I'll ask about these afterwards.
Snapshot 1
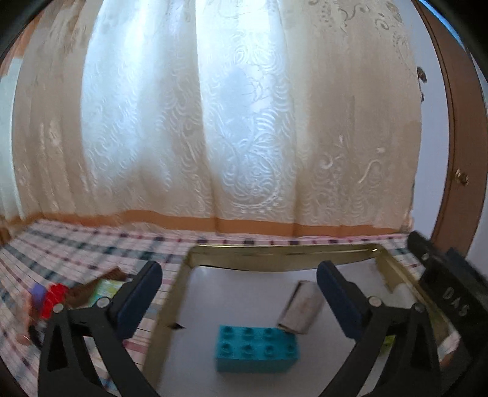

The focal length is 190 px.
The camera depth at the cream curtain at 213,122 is 28.0 cm.
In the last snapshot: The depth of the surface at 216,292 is 20.7 cm.
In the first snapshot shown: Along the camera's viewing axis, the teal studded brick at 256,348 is 10.9 cm out.
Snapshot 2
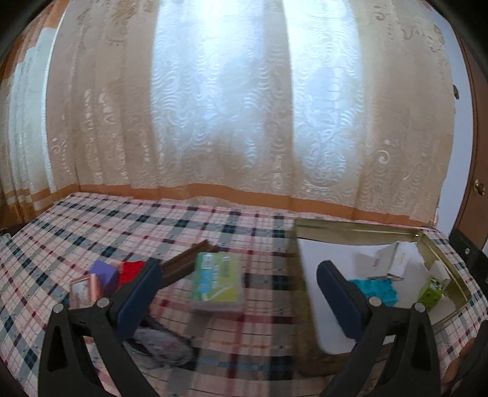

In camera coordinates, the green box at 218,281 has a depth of 18.0 cm.
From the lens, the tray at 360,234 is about 25.5 cm away.
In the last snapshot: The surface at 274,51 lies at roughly 22.2 cm from the camera.
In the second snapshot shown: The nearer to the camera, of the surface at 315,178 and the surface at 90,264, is the surface at 90,264.
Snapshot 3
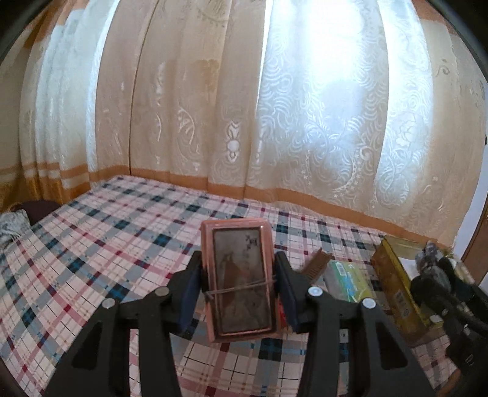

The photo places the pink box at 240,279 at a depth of 9.8 cm.
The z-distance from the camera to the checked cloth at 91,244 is 20.4 cm.
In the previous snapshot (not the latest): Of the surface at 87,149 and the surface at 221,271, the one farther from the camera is the surface at 87,149.
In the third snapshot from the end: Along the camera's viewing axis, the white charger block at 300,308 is 11.5 cm out.
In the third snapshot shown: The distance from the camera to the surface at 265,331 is 9.0 cm.
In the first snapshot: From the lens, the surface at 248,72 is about 23.1 cm away.
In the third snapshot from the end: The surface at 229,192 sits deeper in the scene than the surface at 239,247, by 9.0 cm.
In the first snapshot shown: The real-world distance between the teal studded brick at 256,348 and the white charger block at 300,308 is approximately 4.4 cm.
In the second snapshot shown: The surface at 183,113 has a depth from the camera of 31.4 cm.
